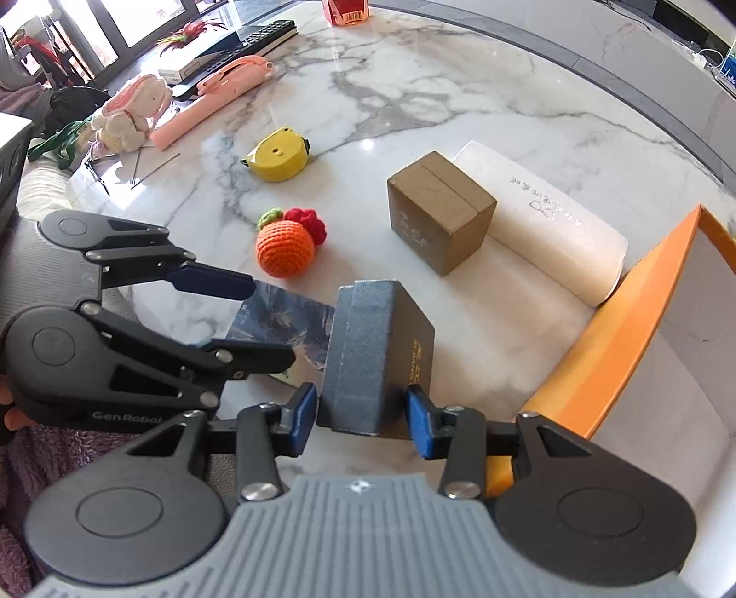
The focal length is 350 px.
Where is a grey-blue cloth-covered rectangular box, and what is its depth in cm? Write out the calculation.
Pixel: (368, 359)
Edges: (367, 435), (393, 280)
Size in the image = sqrt((393 - 367)^2 + (435 - 280)^2) = 157 px
Real size: about 6.3 cm
Distance = focal length * real size / size in the image = 350 * 6.3 / 157 = 14.0 cm
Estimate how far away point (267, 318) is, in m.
0.221
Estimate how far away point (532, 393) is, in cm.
20.9
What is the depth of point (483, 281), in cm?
24.0
